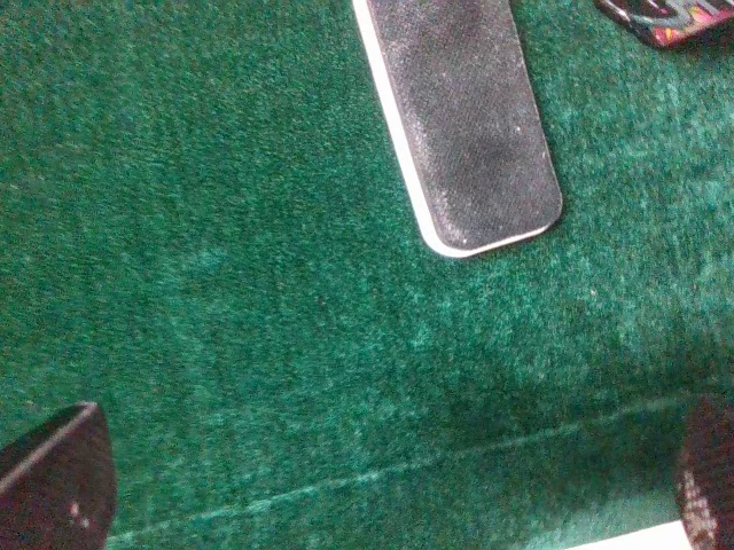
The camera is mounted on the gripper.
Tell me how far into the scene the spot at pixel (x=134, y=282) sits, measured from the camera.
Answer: 12.4 inches or so.
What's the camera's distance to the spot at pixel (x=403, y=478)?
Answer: It's roughly 13.1 inches from the lens.
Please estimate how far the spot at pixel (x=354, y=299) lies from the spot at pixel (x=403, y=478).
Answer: My estimate is 3.5 inches.
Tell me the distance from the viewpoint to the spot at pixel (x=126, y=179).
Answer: Estimated at 12.1 inches.
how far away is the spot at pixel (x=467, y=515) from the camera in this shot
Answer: It's roughly 13.2 inches from the lens.
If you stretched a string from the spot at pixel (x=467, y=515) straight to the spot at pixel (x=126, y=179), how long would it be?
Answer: 8.7 inches
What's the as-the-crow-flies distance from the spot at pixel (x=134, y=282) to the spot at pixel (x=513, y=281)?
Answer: 6.8 inches
